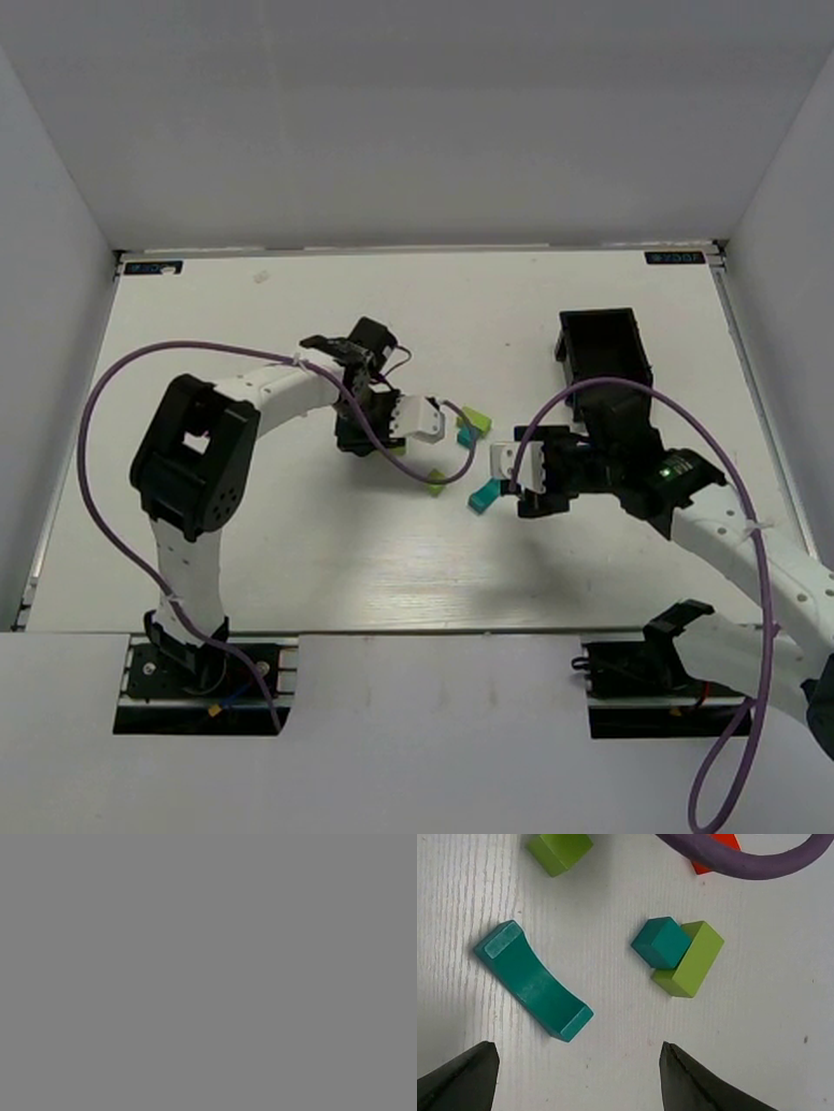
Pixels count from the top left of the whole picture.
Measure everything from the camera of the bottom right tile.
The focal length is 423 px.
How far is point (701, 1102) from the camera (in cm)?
9.6
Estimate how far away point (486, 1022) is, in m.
0.251
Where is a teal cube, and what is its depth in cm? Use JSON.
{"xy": [660, 941], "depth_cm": 27.7}
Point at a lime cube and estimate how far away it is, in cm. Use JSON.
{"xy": [560, 843], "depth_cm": 23.9}
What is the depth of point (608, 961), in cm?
28.7
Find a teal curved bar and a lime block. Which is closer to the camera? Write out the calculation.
Teal curved bar: at (533, 981), depth ~ 25.2 cm
Lime block: at (690, 960), depth ~ 29.0 cm
Compare the depths: 25.2 < 29.0
Closer: teal curved bar
